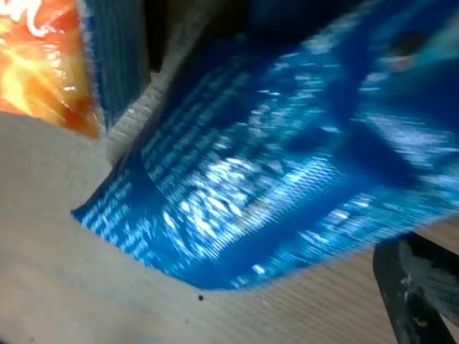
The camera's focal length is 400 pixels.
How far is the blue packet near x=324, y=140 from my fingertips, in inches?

Roughly 2.1 inches

